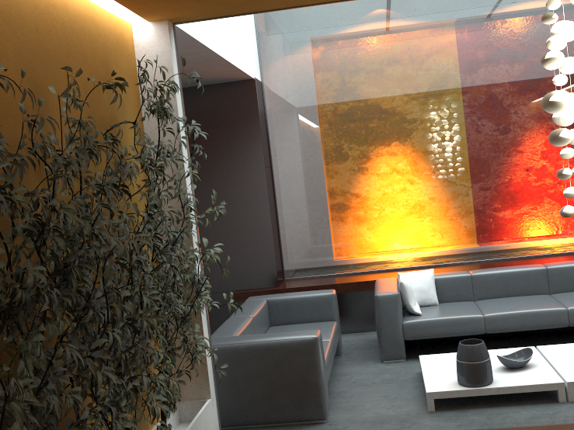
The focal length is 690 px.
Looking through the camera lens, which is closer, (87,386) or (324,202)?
(87,386)

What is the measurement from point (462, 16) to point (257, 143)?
9.22 feet

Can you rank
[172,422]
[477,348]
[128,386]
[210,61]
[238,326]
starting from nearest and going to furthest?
[128,386]
[172,422]
[477,348]
[238,326]
[210,61]

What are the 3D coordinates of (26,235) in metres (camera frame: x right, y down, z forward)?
(-1.00, 0.08, 2.68)

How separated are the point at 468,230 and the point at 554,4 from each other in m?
4.74

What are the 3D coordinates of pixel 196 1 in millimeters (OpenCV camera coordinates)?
(-561, -1323, 4240)

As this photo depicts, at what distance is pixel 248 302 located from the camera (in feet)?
22.4

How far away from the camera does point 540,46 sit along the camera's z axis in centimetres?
779

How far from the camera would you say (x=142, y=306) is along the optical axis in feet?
10.6

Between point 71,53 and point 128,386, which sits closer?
point 128,386

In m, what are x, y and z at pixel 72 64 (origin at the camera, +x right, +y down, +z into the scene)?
(-1.14, -0.81, 3.69)

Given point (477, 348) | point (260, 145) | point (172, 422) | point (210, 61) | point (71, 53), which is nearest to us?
point (71, 53)

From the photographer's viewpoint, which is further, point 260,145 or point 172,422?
point 260,145

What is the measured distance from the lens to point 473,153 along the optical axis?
26.2ft

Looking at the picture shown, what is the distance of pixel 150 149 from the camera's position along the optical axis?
15.5 feet

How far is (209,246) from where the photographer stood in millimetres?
7997

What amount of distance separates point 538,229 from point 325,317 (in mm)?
2889

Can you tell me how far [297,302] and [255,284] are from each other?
1162 mm

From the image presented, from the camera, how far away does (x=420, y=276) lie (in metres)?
6.99

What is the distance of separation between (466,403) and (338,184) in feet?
11.8

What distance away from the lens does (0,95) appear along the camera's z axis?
296 cm

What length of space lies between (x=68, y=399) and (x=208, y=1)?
108 inches

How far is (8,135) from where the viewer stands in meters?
3.00
